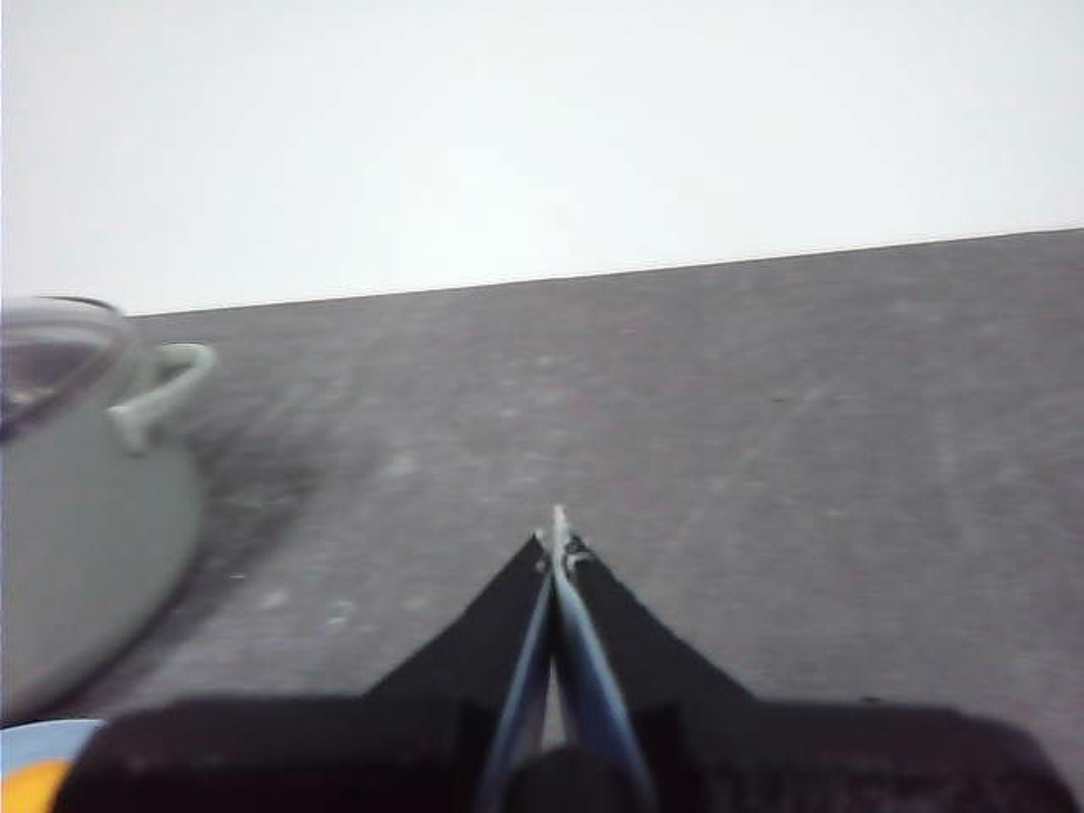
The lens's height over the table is 261 mm.
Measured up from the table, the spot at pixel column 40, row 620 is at 60 mm.
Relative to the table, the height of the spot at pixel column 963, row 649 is 0 mm.
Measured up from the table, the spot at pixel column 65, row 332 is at 125 mm.
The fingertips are 175 mm off the table.
